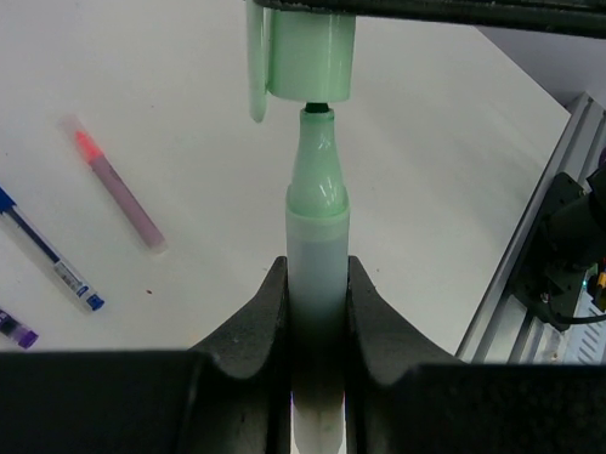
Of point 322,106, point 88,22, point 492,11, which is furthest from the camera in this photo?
point 88,22

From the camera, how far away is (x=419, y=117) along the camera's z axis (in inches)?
19.65

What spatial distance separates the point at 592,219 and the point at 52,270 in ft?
1.452

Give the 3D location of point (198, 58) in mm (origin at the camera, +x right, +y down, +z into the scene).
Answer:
(-92, -148, 417)

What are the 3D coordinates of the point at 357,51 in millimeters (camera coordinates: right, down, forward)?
(59, -191, 507)

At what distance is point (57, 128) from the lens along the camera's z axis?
0.340 metres

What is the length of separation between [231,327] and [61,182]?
10.99 inches

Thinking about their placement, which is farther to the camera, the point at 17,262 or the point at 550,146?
the point at 550,146

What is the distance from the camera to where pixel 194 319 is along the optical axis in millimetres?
320

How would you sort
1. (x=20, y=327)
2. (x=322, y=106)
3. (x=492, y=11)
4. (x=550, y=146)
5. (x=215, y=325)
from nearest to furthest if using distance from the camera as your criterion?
1. (x=492, y=11)
2. (x=322, y=106)
3. (x=20, y=327)
4. (x=215, y=325)
5. (x=550, y=146)

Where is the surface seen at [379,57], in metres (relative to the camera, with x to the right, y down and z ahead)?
(0.085, -0.188, 0.518)

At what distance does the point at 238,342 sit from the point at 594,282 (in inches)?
20.32

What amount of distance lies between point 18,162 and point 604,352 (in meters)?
0.526

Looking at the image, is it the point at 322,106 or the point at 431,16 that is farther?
the point at 322,106

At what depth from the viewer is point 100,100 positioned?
36.3cm

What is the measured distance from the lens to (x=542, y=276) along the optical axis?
449mm

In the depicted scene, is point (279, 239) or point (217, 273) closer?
point (217, 273)

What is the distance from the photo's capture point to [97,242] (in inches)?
12.48

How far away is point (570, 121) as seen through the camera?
61.8 cm

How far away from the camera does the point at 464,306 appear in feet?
1.349

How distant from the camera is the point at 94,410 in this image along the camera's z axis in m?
0.034

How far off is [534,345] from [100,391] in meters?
0.455

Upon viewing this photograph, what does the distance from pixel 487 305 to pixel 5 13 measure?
18.13 inches
